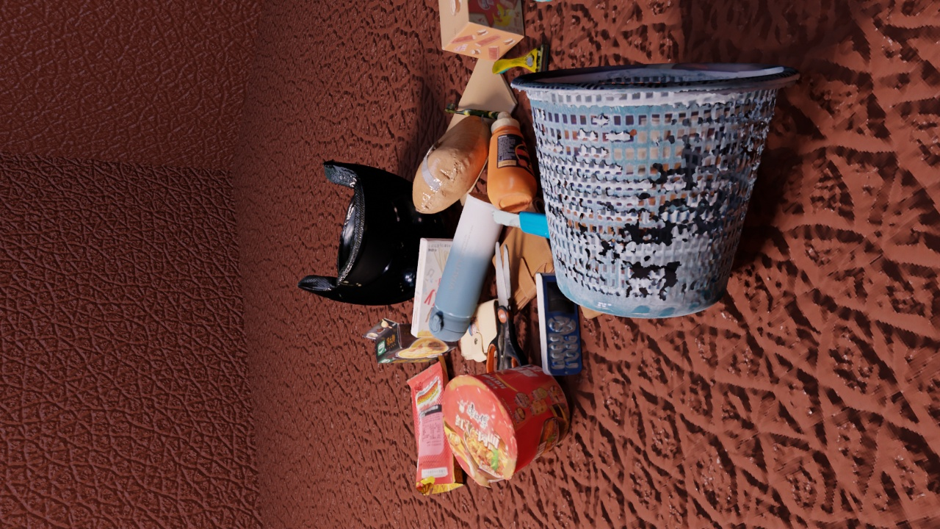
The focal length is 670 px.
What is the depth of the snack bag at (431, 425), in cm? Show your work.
Edges: (423, 370), (440, 493)
Actual size across the line of sight ≈ 20.6 cm
Size in the image = √((440 - 423)² + (493 - 370)²) = 124 px
Distance = focal length × actual size / size in the image = 670 × 20.6 / 124 = 111.3 cm
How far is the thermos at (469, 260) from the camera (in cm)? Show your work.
Edges: (488, 201), (443, 340)
Actual size across the line of sight ≈ 21.3 cm
Size in the image = √((488 - 443)² + (340 - 201)²) = 146 px
Distance = focal length × actual size / size in the image = 670 × 21.3 / 146 = 97.7 cm
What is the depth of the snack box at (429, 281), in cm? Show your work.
Edges: (436, 238), (425, 337)
Actual size across the line of sight ≈ 15.7 cm
Size in the image = √((436 - 425)² + (337 - 238)²) = 100 px
Distance = focal length × actual size / size in the image = 670 × 15.7 / 100 = 105.2 cm
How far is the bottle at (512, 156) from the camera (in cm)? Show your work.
Edges: (506, 112), (506, 211)
Actual size across the line of sight ≈ 13.6 cm
Size in the image = 211 - 112 = 99 px
Distance = focal length × actual size / size in the image = 670 × 13.6 / 99 = 92.0 cm
